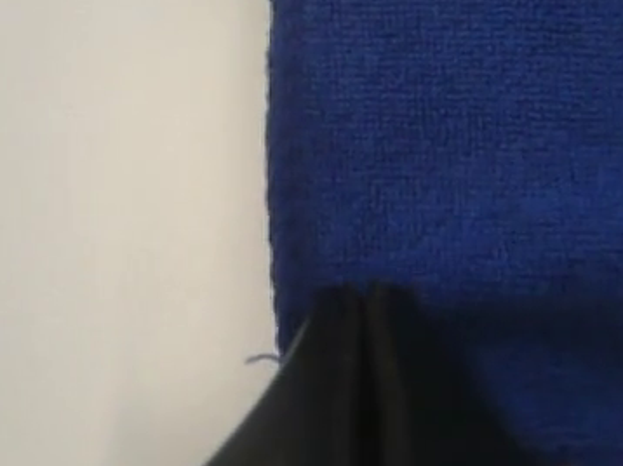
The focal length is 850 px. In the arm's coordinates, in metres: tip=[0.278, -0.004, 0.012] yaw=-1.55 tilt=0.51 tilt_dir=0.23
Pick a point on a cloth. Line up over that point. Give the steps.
Cloth: pixel (582, 91)
Going straight down, the gripper lands at: (367, 345)
Gap right in the image ≈ 0.032 m
Gap up in the image ≈ 0.036 m
Image right, in the arm's axes = (cos(yaw), sin(yaw)) = (cos(-1.55), sin(-1.55)) = (0.021, -1.000)
Image up, in the arm's axes = (-sin(yaw), cos(yaw)) = (1.000, 0.021)
Move = gap right * image right + gap up * image up = 0.032 * (0.021, -1.000) + 0.036 * (1.000, 0.021) = (0.037, -0.031) m
Target = tip + move = (0.278, -0.004) + (0.037, -0.031) = (0.315, -0.035) m
Length of the move = sqrt(0.037^2 + (-0.031)^2) = 0.048 m
Lined up before the move (within 0.02 m)? 0.048 >= 0.02, so no
